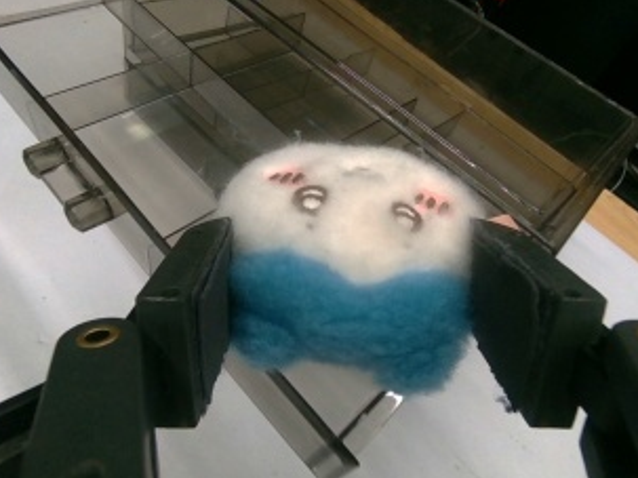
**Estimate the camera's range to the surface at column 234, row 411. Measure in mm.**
Close to 187 mm.

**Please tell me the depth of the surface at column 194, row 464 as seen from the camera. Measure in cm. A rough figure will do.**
17 cm or so.

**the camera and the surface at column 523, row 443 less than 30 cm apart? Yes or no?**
yes

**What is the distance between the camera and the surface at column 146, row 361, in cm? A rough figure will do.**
About 6 cm.

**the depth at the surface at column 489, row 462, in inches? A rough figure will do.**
8 in or so.

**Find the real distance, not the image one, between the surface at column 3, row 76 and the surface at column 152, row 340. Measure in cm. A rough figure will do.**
They're about 14 cm apart.

